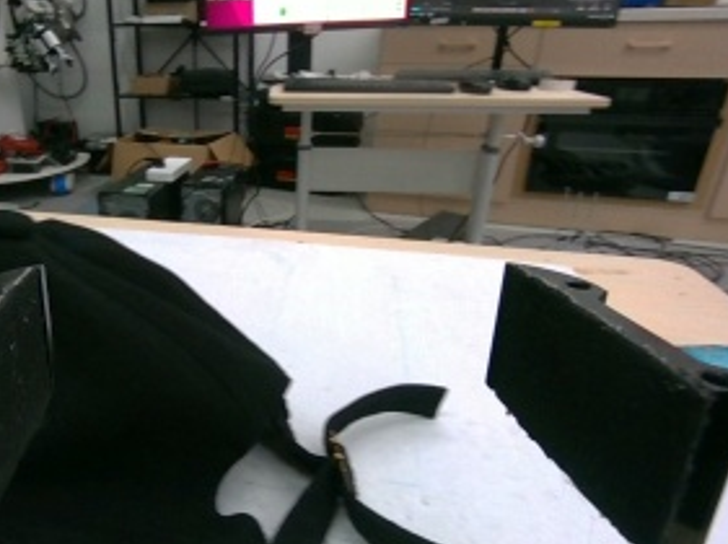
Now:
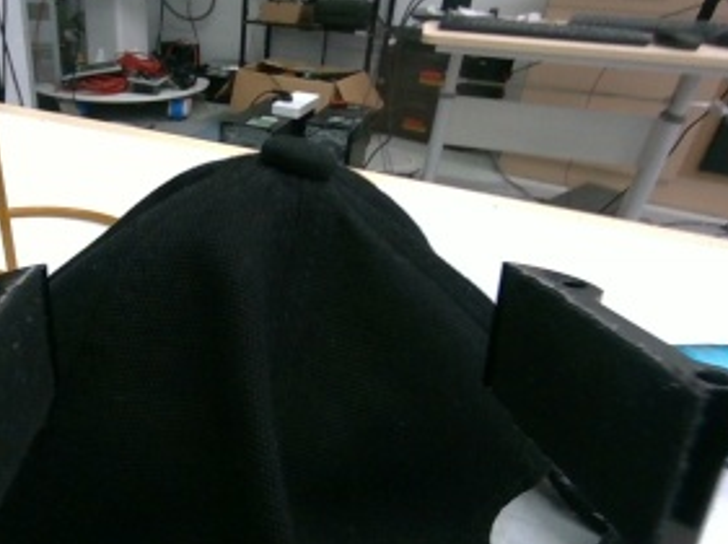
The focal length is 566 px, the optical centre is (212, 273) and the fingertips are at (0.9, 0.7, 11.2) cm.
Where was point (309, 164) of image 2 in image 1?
[1, 227]
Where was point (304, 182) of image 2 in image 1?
[4, 241]
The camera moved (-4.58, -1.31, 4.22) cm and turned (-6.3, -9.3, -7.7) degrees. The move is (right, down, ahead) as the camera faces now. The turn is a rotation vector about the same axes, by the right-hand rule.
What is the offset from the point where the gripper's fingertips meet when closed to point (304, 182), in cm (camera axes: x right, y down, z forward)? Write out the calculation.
Same point in image 1: (4, 241)
Lens distortion: small
Corrected for the turn = (4, 241) rotated by (6.3, 9.3, 7.7) degrees = (111, 160)
Parallax in x = 111 - 304 = -193 px
Pixels from centre = 111 - 212 = -101 px
Depth = (focal length * move right - pixels from centre * move ahead) / parallax = (566 * (-4.58) - (-101) * 4.22) / (-193) = (-2592.28 - (-426.22)) / (-193) = -2166.06 / (-193) = 11.2 cm
Right of the camera = (x - centre x) * depth / focal length = (304 - 212) * 11.2 / 566 = 1.8 cm
Down from the camera = (y - centre y) * depth / focal length = (182 - 273) * 11.2 / 566 = -1.8 cm
From the fingertips = (right, down, depth) - fingertips = (1.8, -1.8, 11.2) - (0.9, 0.7, 11.2) = (0.9, -2.5, 0.0) cm
Would the fingertips close on that exact spot? no
